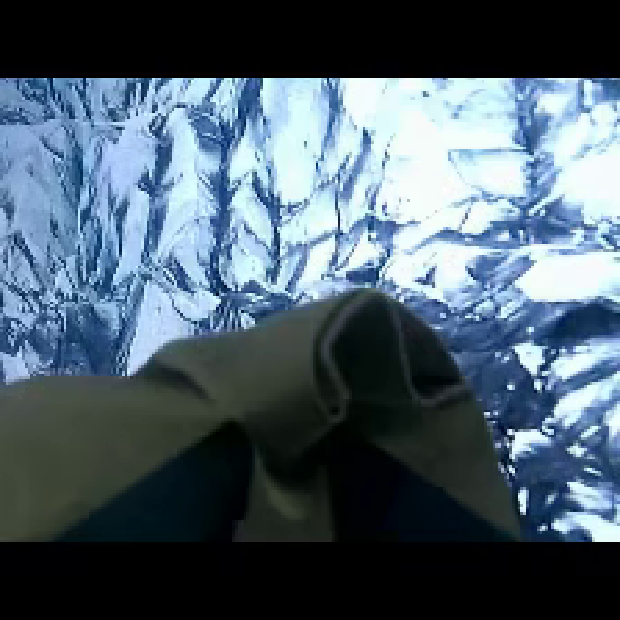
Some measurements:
1. how far away is pixel x=109, y=294 from the camera in this shot
Reply in plain English.
From the viewpoint of this photo, pixel x=109, y=294 is 274 mm away.
2. For this image, determine the depth of pixel x=532, y=150. Reply in plain English.
Pixel x=532, y=150 lies at roughly 193 mm from the camera.
3. What's the camera depth reading for pixel x=314, y=264? Reply in plain English.
From the viewpoint of this photo, pixel x=314, y=264 is 228 mm away.
4. Judge whether pixel x=480, y=280 lies more than 90 mm away from the camera. Write 1 for yes and 0 for no.
1
5. Which is closest to the camera between pixel x=363, y=269 and pixel x=51, y=327? Reply in plain English.
Out of pixel x=363, y=269 and pixel x=51, y=327, closest to the camera is pixel x=363, y=269.
6. Tell me the distance from the viewpoint to pixel x=156, y=231. Reply in plain English.
Relative to the camera, pixel x=156, y=231 sits at a depth of 261 mm.
